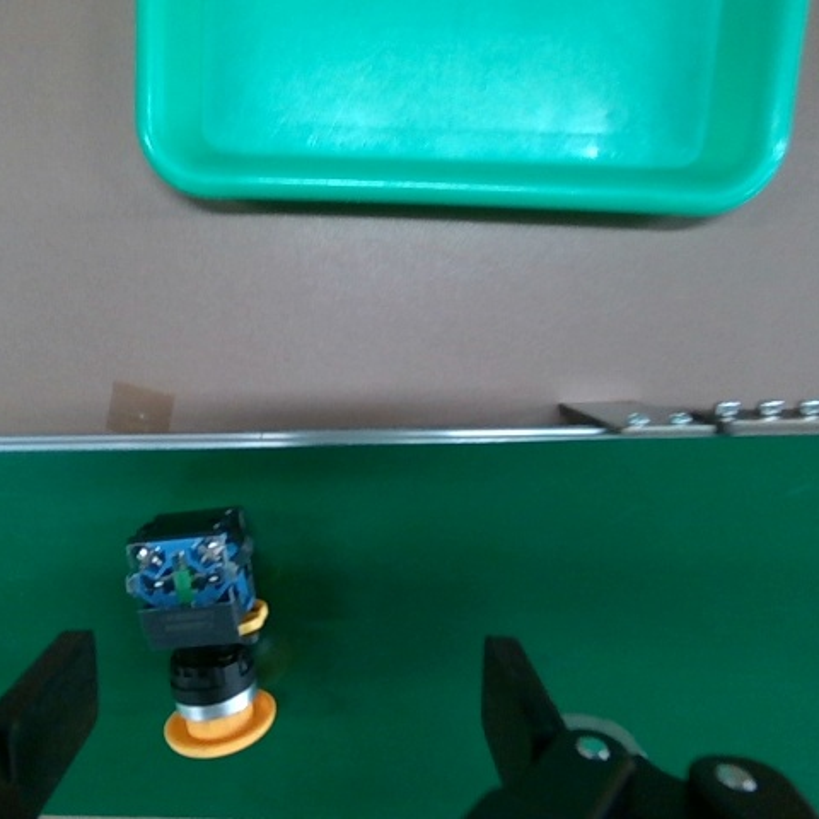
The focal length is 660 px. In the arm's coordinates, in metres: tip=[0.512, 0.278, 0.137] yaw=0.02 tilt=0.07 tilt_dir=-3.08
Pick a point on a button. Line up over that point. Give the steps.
Button: pixel (198, 628)
Spot straight below the gripper: (321, 554)
Error right in the picture ≈ -0.036 m
Error up in the picture ≈ -0.014 m
Picture right, in the arm's axes = (cos(yaw), sin(yaw)) = (cos(0.02), sin(0.02)) = (1.000, 0.020)
Picture up, in the arm's axes = (-sin(yaw), cos(yaw)) = (-0.020, 1.000)
Move = error right * picture right + error up * picture up = -0.036 * (1.000, 0.020) + (-0.014) * (-0.020, 1.000) = (-0.036, -0.015) m
New position = tip + move = (0.512, 0.278) + (-0.036, -0.015) = (0.476, 0.263) m
Length of the move = sqrt((-0.036)^2 + (-0.015)^2) = 0.039 m
Already lined up (within 0.02 m)? 0.039 >= 0.02, so no
